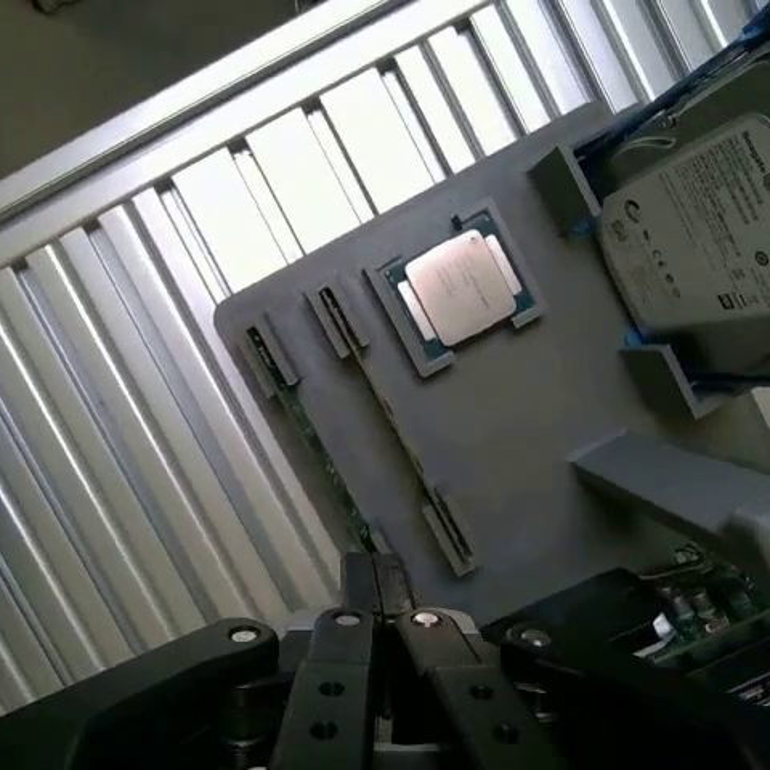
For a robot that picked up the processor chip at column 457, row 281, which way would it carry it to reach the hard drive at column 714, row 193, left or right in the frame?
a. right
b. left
a.
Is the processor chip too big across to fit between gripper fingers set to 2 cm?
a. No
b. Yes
b.
